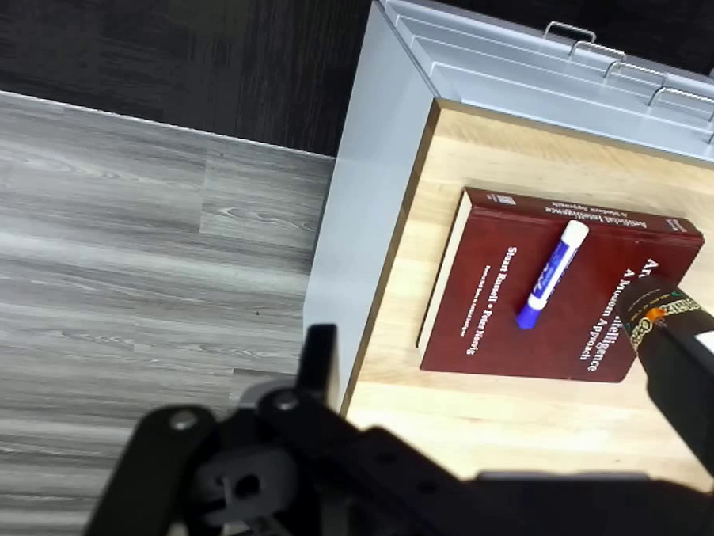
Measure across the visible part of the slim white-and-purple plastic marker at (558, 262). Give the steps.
Physical span ≈ 12.1 cm
Endpoints: (523, 329), (580, 222)
Apparent span = sqrt((580 - 523)^2 + (329 - 222)^2) = 121 px
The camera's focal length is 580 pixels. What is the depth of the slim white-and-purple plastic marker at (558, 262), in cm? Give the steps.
Depth = focal length * physical span / apparent span = 580 * 12.1 / 121 = 58.0 cm
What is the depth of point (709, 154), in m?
0.590
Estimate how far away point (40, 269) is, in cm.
149.7
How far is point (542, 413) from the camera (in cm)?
73.8
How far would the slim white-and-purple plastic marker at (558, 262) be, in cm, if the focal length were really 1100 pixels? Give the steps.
Depth = focal length * physical span / apparent span = 1100 * 12.1 / 121 = 110.0 cm
